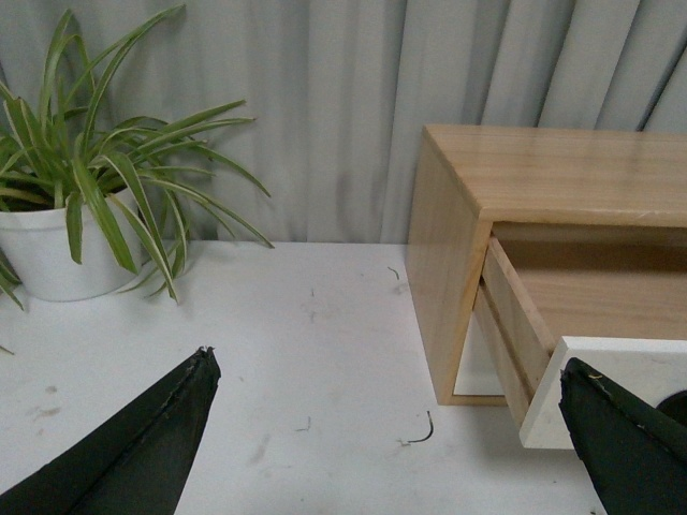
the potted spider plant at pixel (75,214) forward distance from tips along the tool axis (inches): 12
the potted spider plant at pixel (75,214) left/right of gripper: left
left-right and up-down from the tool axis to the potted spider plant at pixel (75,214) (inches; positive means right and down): -10, 4
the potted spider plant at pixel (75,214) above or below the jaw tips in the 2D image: above
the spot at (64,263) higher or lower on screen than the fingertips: higher
